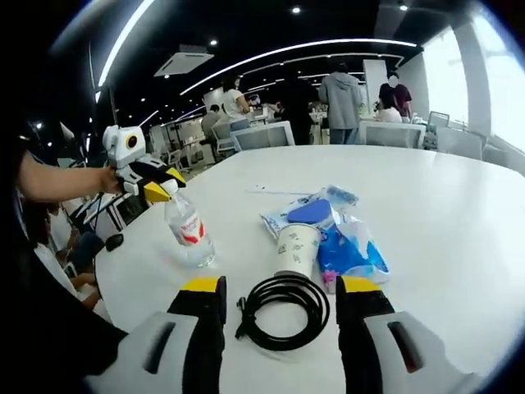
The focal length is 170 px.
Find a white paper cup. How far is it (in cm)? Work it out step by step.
Position in the image: (299, 238)
Edge pixels: (277, 247), (316, 252)
Size in the image = √((316 − 277)² + (252 − 247)²) = 39 px
Actual size ≈ 6.0 cm
Depth = focal length × actual size / size in the image = 170 × 6.0 / 39 = 26.2 cm
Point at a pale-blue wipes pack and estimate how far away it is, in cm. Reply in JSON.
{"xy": [349, 252], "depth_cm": 24.1}
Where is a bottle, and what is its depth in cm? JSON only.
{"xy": [181, 217], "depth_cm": 25.2}
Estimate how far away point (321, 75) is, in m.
4.261
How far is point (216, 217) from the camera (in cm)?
47.9
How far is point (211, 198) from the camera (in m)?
0.607
